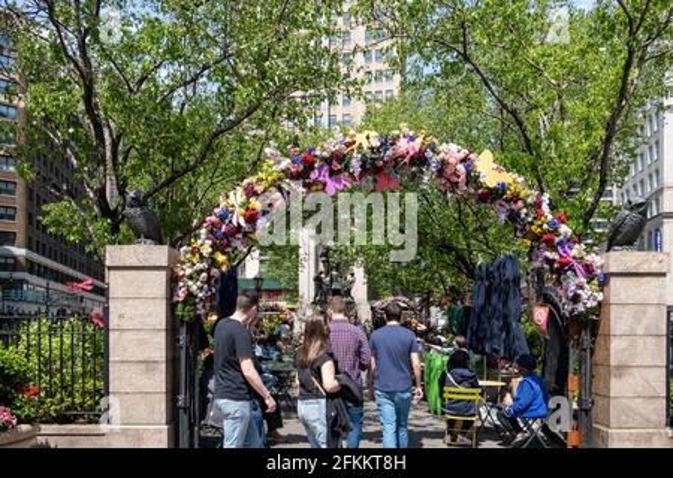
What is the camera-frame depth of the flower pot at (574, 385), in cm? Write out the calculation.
Opposite edges: (573, 373), (573, 394)
Actual size across the line of sight ≈ 30.1 cm
Apparent size = 394 − 373 = 21 px
Focal length ≈ 780 px
Distance = focal length × actual size ÷ apparent size = 780 × 30.1 ÷ 21 = 1118.0 cm
